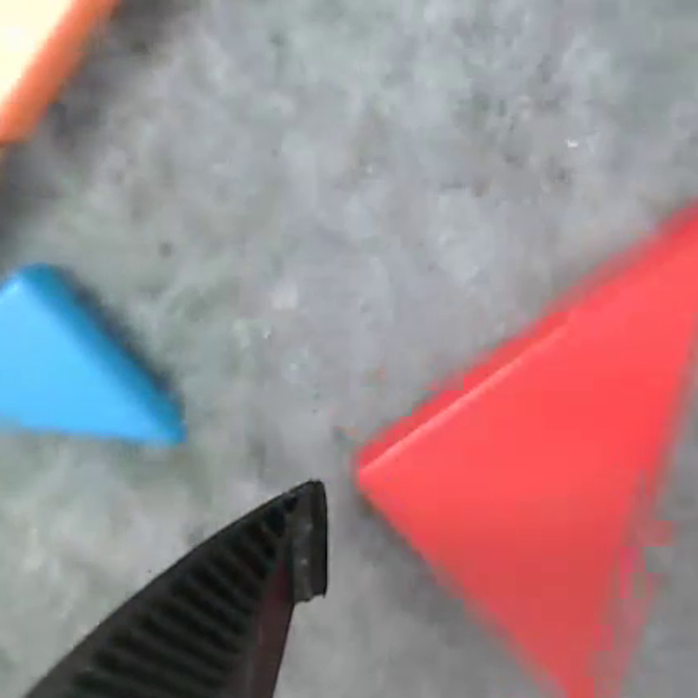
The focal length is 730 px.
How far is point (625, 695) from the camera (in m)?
0.158
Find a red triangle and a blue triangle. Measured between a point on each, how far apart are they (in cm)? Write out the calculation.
Red triangle: pixel (554, 488), depth ≈ 12.4 cm
Blue triangle: pixel (34, 383), depth ≈ 11.5 cm
Offset in the image plane ≈ 8.5 cm
Depth offset = 12.4 − 11.5 = 0.9 cm
Straight-line distance = √(offset in the image plane² + depth offset²) = √(8.5² + 0.9²) = 8.5 cm
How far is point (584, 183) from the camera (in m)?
0.112
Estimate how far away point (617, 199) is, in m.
0.113
